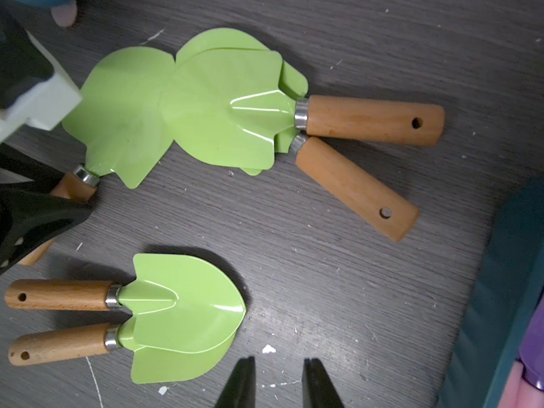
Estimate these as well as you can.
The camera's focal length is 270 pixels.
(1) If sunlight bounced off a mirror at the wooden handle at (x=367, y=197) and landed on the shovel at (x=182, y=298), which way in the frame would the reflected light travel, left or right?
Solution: left
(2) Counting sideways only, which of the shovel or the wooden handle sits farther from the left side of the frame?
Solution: the wooden handle
